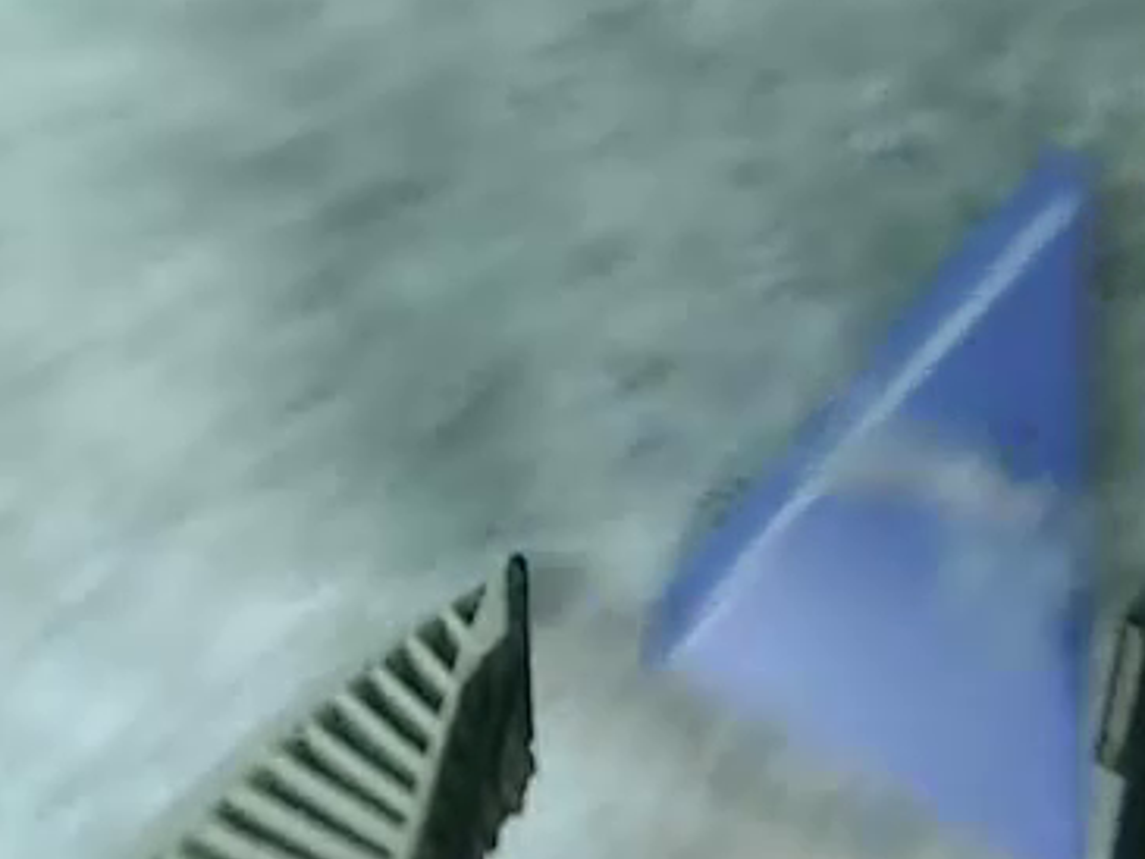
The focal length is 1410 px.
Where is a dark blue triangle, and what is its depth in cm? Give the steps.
Location: (939, 609)
Endpoints: (719, 515), (1089, 522)
Apparent size = sqrt((1089 - 719)^2 + (522 - 515)^2) = 370 px
Actual size: about 3.2 cm
Distance = focal length * actual size / apparent size = 1410 * 3.2 / 370 = 12.2 cm
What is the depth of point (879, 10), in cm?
10.5
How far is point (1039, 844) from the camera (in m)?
0.135
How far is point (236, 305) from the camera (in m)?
0.114
